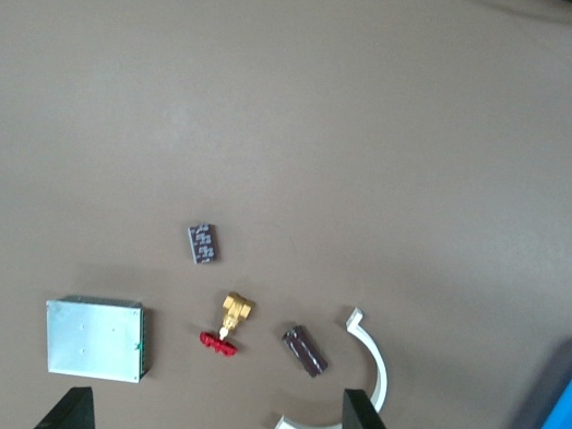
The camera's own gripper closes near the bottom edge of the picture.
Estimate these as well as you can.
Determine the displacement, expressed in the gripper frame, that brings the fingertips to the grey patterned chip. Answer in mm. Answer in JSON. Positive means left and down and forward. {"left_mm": 40, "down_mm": -41, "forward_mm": 369}
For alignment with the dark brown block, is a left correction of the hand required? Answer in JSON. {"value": false}
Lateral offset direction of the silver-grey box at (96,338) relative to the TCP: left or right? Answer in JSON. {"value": "left"}
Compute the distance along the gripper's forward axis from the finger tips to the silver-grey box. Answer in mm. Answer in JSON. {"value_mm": 380}
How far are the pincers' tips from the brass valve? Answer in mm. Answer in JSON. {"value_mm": 368}
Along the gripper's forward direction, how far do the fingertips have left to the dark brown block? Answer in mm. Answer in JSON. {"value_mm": 357}
